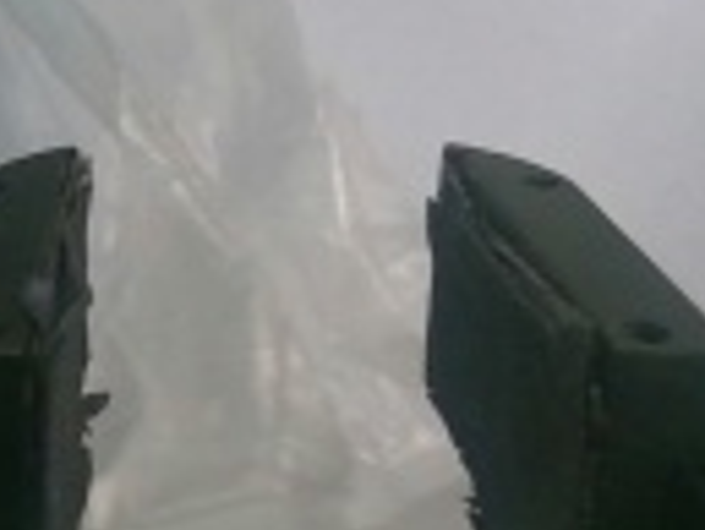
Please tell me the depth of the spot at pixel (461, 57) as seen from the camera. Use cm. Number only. 26
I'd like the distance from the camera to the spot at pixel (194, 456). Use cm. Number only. 19
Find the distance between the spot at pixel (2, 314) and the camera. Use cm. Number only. 8
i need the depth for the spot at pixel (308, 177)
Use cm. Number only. 23
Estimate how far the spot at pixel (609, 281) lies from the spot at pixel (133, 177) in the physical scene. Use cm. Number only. 15
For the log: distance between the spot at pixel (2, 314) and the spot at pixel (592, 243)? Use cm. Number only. 4
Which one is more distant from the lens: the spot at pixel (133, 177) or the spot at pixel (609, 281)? spot at pixel (133, 177)
